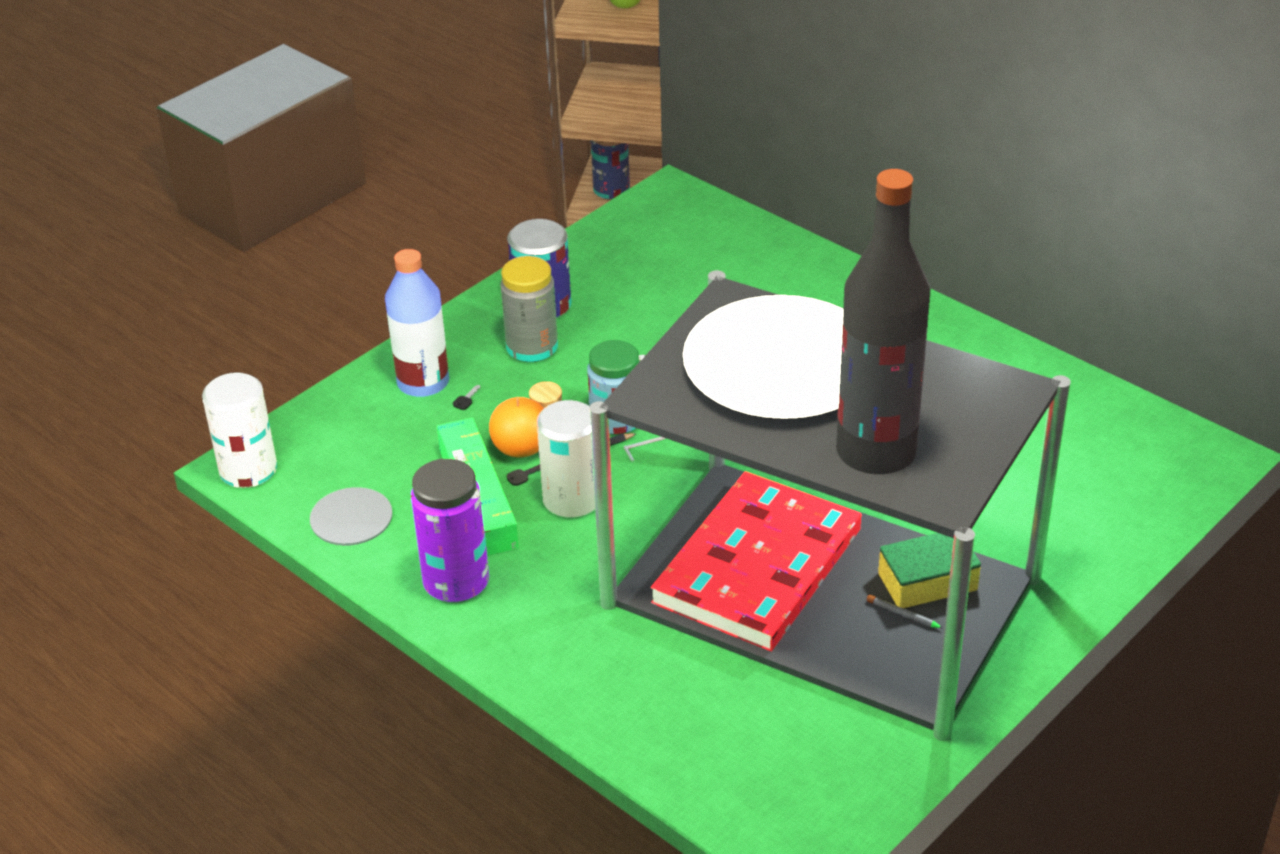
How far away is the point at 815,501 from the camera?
214.8cm

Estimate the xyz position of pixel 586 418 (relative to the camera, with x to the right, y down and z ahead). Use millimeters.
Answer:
(-58, -9, 2128)

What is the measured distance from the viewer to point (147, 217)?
4194mm

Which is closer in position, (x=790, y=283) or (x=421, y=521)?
(x=421, y=521)

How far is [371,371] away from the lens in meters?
2.40

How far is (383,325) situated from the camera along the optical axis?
388.1 cm

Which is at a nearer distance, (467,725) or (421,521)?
(421,521)

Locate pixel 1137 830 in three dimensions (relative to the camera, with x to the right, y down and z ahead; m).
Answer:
(0.532, 0.431, 2.096)

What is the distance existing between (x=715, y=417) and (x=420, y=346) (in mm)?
540

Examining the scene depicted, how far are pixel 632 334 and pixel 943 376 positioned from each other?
59.9 centimetres

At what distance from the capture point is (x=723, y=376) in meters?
1.93

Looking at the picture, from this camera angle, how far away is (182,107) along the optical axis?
4017 mm

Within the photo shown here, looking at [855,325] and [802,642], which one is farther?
[802,642]

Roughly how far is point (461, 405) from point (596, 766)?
57.8 cm

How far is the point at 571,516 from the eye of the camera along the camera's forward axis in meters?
2.18

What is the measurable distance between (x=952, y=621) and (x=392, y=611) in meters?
0.61

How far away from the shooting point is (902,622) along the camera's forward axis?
203.8 centimetres
